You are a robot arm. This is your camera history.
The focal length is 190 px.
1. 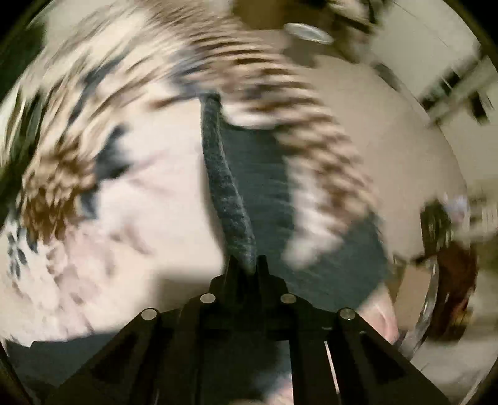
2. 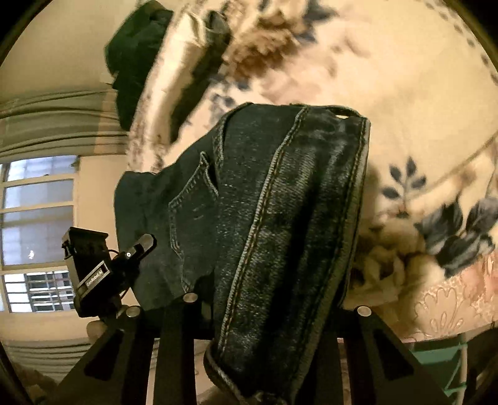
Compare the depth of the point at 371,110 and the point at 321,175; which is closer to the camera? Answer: the point at 321,175
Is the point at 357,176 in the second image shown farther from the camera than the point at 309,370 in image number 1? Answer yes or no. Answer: yes
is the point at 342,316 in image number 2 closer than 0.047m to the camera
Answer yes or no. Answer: no
